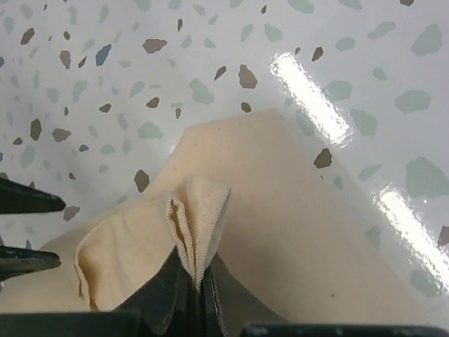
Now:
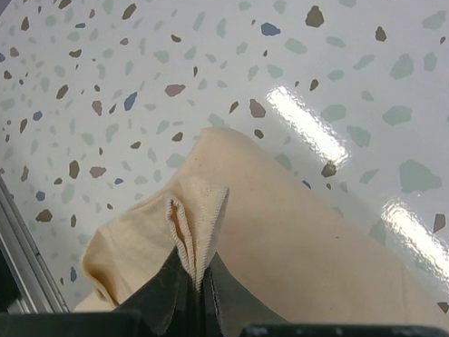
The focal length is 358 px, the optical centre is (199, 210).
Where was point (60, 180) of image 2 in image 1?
[20, 140]
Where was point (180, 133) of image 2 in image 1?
[157, 99]
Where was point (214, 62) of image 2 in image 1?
[202, 15]
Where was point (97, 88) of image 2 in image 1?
[67, 35]
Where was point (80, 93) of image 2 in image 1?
[47, 39]
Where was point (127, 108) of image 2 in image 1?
[99, 63]
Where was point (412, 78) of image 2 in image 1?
[437, 56]
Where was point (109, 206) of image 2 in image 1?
[71, 176]
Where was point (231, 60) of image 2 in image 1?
[223, 14]
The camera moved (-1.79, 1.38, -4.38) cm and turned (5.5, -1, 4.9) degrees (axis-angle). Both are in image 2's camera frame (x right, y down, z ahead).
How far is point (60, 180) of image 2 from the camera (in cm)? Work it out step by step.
Match in image 1: (20, 140)
Lens distortion: small
With the camera's turn undone = (20, 140) rotated by (-5.5, 1, -4.9) degrees = (26, 190)
Shift in x = 26 - 60 = -34 px
Pixels from centre = 26 - 199 = -173 px
Depth = (focal length * move right - pixels from centre * move ahead) / shift = (358 * (-1.79) - (-173) * (-4.38)) / (-34) = (-640.82 - 757.74) / (-34) = -1398.56 / (-34) = 41.1 cm
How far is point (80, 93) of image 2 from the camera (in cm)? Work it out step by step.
Match in image 1: (47, 39)
Lens distortion: small
With the camera's turn undone = (47, 39) rotated by (-5.5, 1, -4.9) degrees = (48, 93)
Shift in x = 48 - 80 = -32 px
Pixels from centre = 48 - 199 = -151 px
Depth = (focal length * move right - pixels from centre * move ahead) / shift = (358 * (-1.79) - (-151) * (-4.38)) / (-32) = (-640.82 - 661.38) / (-32) = -1302.2 / (-32) = 40.7 cm
